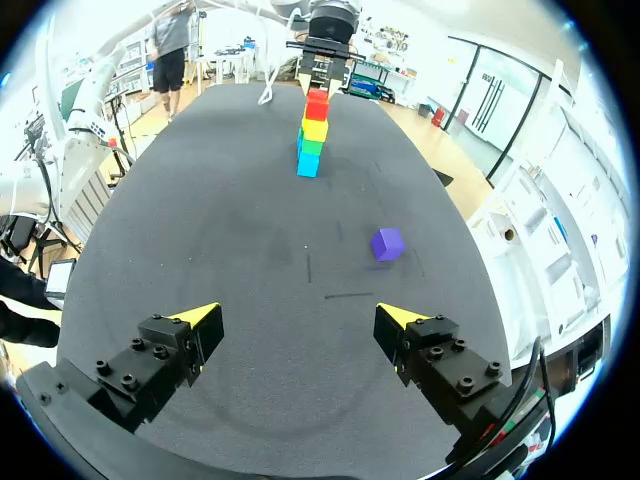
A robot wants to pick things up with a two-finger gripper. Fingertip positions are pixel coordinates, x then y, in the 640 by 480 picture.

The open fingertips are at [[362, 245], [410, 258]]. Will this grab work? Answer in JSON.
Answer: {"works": true}

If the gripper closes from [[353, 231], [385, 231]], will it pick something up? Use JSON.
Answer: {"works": false, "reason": "slips"}

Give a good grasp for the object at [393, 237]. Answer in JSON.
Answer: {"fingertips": [[359, 244], [409, 248]]}

